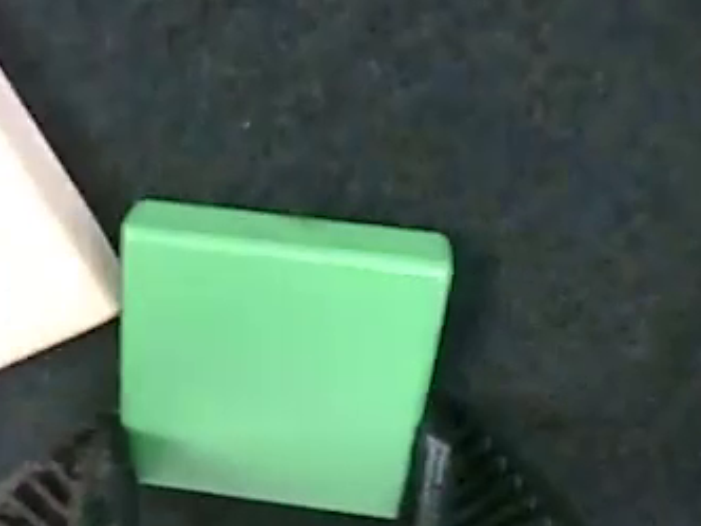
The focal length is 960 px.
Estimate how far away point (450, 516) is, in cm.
10.3
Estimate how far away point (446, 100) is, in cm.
10.4
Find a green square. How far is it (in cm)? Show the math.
Location: (277, 334)
Opposite edges: (123, 342), (429, 377)
Span in pixels = sqrt((429 - 123)^2 + (377 - 342)^2) = 308 px
True span ≈ 3.6 cm
Depth = focal length * true span / span in pixels = 960 * 3.6 / 308 = 11.2 cm
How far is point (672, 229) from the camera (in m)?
0.110
